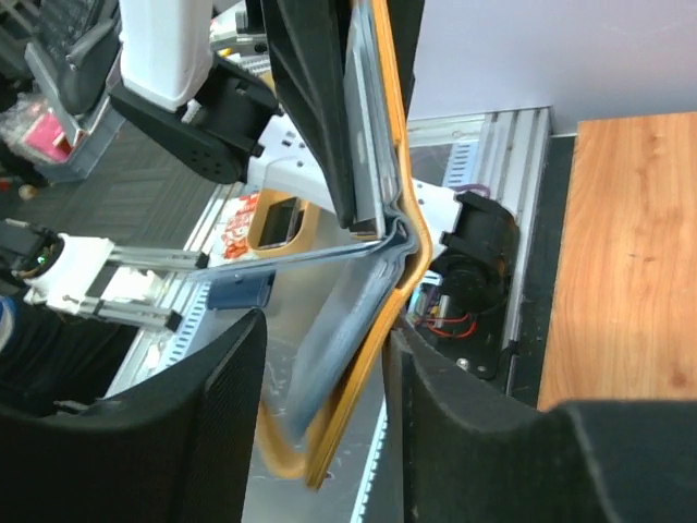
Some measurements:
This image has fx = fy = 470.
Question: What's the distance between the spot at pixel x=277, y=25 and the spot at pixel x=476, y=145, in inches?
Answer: 22.2 inches

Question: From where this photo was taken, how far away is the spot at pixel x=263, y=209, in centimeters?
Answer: 76.6 centimeters

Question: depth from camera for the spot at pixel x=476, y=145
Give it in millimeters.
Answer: 687 millimeters

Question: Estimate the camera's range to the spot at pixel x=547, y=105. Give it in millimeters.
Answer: 666 millimeters

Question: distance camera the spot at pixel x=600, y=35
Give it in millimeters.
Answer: 560 millimeters

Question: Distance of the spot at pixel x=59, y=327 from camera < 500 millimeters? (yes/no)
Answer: No

